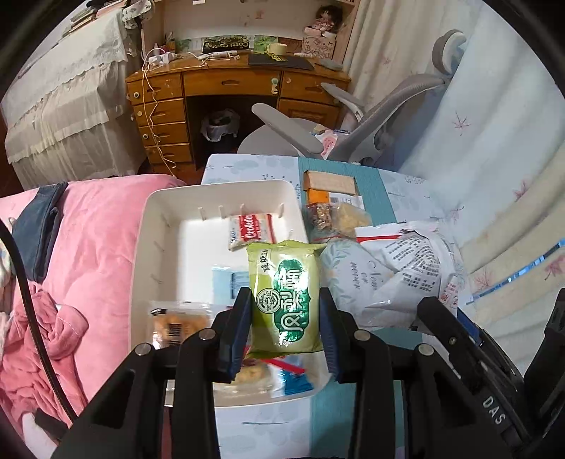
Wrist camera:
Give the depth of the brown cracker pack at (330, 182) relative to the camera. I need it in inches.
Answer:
18.2 in, roughly.
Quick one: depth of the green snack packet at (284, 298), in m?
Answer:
Depth: 0.111 m.
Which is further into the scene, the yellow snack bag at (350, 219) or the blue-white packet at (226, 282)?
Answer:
The yellow snack bag lies farther out.
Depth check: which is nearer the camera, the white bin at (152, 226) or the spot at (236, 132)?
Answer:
The white bin at (152, 226) sits closer.
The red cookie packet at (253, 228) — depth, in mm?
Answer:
Looks like 373 mm.
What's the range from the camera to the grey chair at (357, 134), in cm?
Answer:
That's 50.4 cm.
